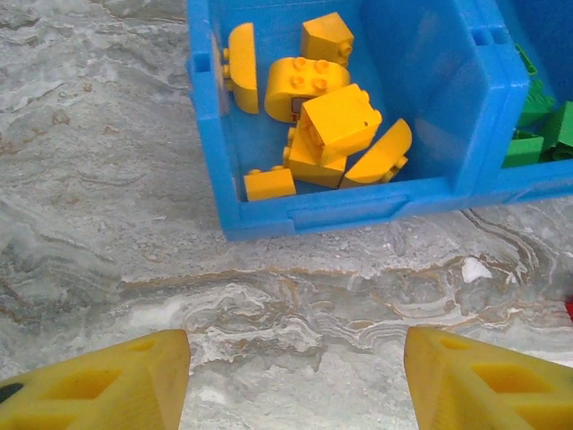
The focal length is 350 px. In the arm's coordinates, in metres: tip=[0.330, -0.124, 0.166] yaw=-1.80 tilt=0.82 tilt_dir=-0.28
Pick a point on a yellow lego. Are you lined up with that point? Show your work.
Yellow lego: pixel (299, 80)
Going straight down, the gripper lands at: (283, 350)
Gap right in the picture ≈ 0.007 m
Gap up in the picture ≈ 0.179 m
Picture right, in the arm's axes = (cos(yaw), sin(yaw)) = (cos(-1.80), sin(-1.80)) = (-0.227, -0.974)
Picture up, in the arm's axes = (-sin(yaw), cos(yaw)) = (0.974, -0.227)
Move = gap right · picture right + gap up · picture up = 0.007 · (-0.227, -0.974) + 0.179 · (0.974, -0.227) = (0.173, -0.047) m
New position = tip + move = (0.330, -0.124) + (0.173, -0.047) = (0.503, -0.171) m
Distance to move = √(0.173² + (-0.047)²) = 0.179 m
Lined up (within 0.02 m)? 0.179 ≥ 0.02, so no
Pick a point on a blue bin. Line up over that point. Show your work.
Blue bin: pixel (439, 66)
Going straight down, the gripper lands at: (283, 350)
Gap right in the picture ≈ 0.089 m
Gap up in the picture ≈ 0.157 m
Picture right, in the arm's axes = (cos(yaw), sin(yaw)) = (cos(-1.80), sin(-1.80)) = (-0.227, -0.974)
Picture up, in the arm's axes = (-sin(yaw), cos(yaw)) = (0.974, -0.227)
Move = gap right · picture right + gap up · picture up = 0.089 · (-0.227, -0.974) + 0.157 · (0.974, -0.227) = (0.133, -0.122) m
New position = tip + move = (0.330, -0.124) + (0.133, -0.122) = (0.463, -0.246) m
Distance to move = √(0.133² + (-0.122)²) = 0.180 m
Already lined up (within 0.02 m)? 0.180 ≥ 0.02, so no
